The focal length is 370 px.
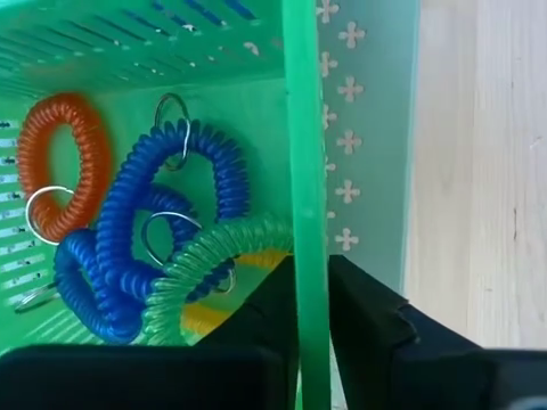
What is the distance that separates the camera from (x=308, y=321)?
77 mm

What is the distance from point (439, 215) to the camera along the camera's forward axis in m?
0.253

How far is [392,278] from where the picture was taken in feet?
0.888

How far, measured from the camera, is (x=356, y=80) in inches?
10.04

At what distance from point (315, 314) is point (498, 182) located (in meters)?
0.216

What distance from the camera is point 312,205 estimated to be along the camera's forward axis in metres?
0.074

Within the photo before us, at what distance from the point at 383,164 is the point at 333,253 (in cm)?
7.6

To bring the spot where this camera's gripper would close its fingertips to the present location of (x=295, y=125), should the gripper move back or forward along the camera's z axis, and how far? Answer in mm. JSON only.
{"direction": "back", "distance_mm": 36}

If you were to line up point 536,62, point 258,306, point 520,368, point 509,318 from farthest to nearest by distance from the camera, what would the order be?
point 509,318, point 536,62, point 258,306, point 520,368

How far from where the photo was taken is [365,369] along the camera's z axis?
71 millimetres

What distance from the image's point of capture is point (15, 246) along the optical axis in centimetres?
24.2

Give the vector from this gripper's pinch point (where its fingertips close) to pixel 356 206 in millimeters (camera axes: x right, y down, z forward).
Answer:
(49, -19, 161)

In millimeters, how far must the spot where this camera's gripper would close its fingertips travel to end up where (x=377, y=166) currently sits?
170

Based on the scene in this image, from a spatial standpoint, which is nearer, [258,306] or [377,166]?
[258,306]

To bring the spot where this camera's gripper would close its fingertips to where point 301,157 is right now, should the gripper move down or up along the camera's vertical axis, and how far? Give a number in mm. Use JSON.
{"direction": "up", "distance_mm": 30}

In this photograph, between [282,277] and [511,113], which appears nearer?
[282,277]

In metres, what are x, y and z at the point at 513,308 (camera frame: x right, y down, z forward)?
(0.164, 0.071, 0.247)

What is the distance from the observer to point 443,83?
0.781ft

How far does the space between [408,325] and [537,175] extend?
0.729 feet

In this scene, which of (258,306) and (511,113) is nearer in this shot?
(258,306)

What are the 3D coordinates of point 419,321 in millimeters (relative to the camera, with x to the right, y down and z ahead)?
(27, 21, 67)

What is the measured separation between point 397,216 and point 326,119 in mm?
86

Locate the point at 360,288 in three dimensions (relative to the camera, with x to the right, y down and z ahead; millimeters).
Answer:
(20, 19, 82)

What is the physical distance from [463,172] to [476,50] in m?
0.077

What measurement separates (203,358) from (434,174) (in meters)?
0.247

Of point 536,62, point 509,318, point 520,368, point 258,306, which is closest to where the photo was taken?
point 520,368

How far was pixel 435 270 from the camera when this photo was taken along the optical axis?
0.852 feet
